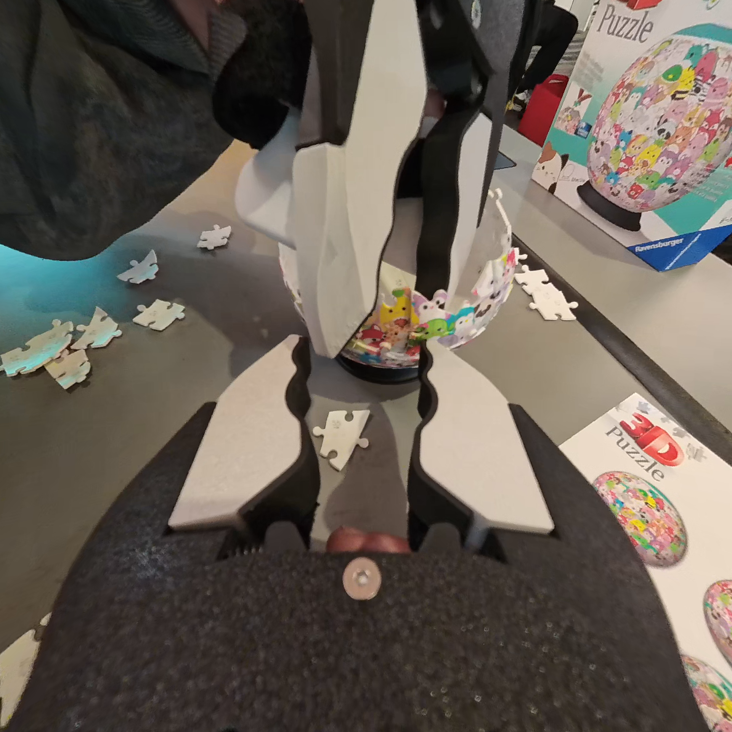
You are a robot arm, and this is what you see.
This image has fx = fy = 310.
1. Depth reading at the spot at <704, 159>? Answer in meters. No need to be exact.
0.23 metres
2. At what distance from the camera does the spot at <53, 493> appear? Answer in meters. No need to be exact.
0.17 metres
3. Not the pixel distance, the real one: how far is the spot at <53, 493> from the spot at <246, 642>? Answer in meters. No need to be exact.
0.20 metres
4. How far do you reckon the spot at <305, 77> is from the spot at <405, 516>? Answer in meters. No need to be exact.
0.18 metres
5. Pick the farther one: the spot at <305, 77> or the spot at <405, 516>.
the spot at <405, 516>
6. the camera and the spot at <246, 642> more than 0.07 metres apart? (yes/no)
no
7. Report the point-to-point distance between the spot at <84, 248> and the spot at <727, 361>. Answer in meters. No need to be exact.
0.45 metres
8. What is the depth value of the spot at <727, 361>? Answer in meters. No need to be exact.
0.22 metres
